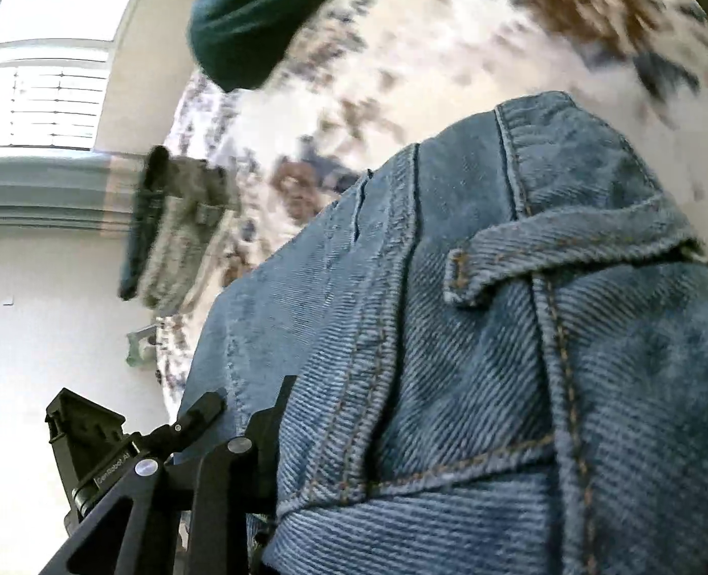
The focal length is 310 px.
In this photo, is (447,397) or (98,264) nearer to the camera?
(447,397)

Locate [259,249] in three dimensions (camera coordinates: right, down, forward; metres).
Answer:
(-0.165, -0.067, 0.530)

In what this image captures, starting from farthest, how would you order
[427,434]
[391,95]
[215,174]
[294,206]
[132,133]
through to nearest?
[132,133], [215,174], [294,206], [391,95], [427,434]

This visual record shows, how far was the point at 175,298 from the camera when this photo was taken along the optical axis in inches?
28.02

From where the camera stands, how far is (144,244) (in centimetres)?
57.2

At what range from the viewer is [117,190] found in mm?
1590

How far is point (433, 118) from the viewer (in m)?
0.290

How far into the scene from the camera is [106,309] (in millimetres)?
1762

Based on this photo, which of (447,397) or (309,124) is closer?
(447,397)

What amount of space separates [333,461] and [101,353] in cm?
238.2

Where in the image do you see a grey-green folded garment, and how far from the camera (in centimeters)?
(178,225), 58.0 centimeters

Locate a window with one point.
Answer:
(35, 62)

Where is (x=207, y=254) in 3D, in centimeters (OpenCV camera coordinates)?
(-33.4, -7.8, 65.9)

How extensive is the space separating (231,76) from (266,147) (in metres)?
0.230

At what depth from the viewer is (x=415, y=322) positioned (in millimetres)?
75

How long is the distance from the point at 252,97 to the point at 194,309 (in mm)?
581

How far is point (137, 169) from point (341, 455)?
2195 millimetres

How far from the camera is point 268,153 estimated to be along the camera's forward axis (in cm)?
54.4

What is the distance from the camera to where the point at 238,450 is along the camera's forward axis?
7.2 centimetres
